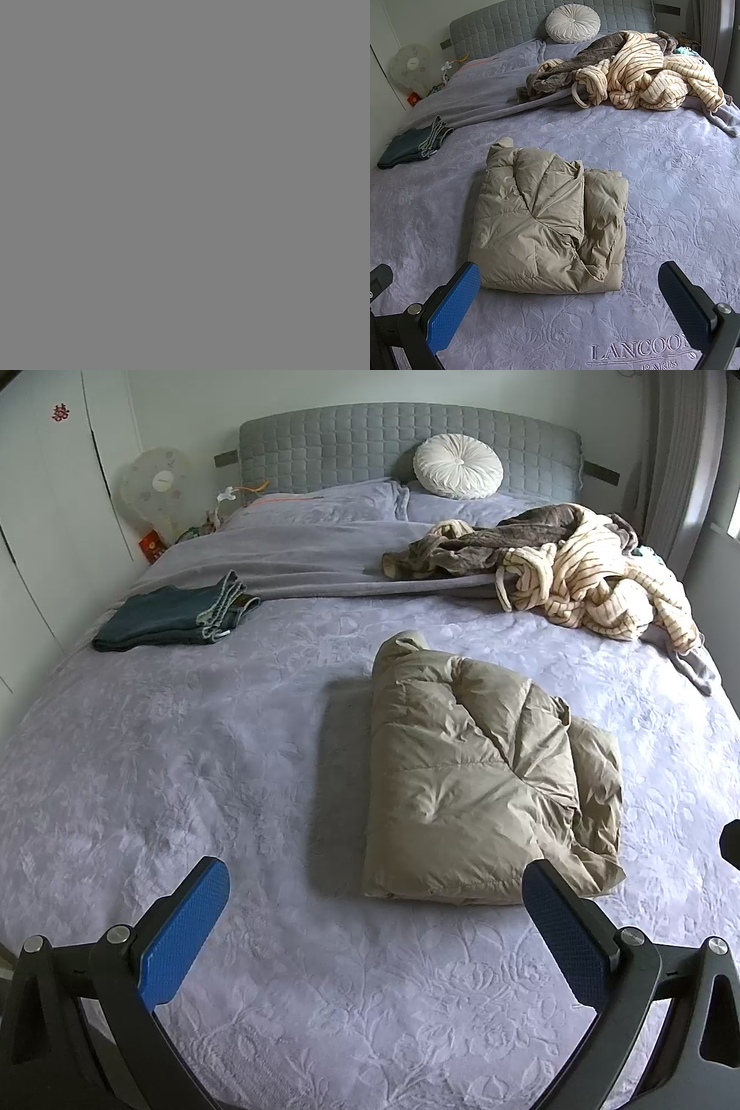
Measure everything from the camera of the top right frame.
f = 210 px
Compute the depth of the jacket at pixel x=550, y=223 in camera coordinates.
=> Its depth is about 35.8 cm.
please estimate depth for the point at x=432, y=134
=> Somewhere near 82.9 cm.
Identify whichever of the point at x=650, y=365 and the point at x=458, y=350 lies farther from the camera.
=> The point at x=458, y=350, I'd say.
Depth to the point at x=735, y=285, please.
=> I'd estimate 27.3 cm.
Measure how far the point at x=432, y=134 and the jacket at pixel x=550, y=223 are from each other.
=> 77.5 cm or so.
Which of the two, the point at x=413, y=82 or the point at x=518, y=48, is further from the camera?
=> The point at x=413, y=82 is deeper.
